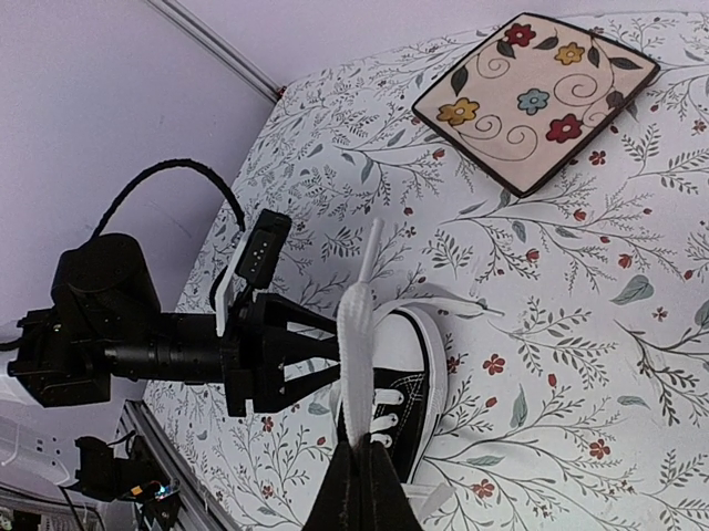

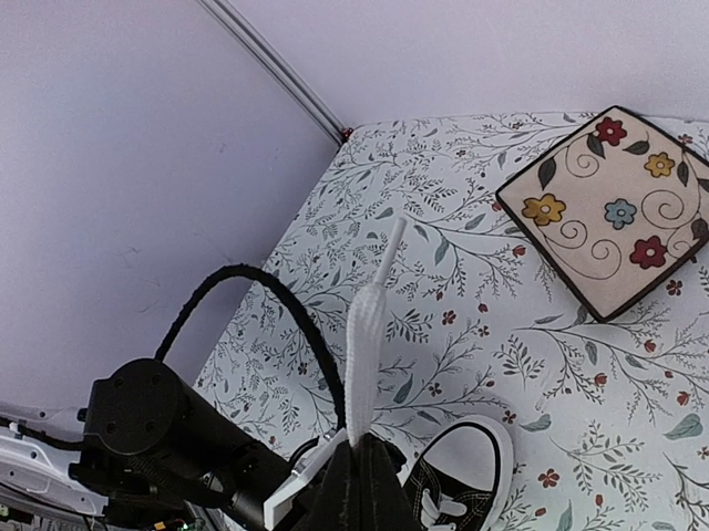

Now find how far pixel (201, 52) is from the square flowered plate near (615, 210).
It comes to 27.2 inches.
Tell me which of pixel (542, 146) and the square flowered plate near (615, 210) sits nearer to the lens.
The square flowered plate near (615, 210), I think.
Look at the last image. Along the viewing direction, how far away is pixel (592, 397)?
That's 10.3 inches.
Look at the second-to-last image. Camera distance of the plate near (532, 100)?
13.1 inches, roughly.
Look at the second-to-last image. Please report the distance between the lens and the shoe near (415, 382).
Depth: 10.4 inches.
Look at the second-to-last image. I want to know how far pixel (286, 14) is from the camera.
Close to 21.6 inches.
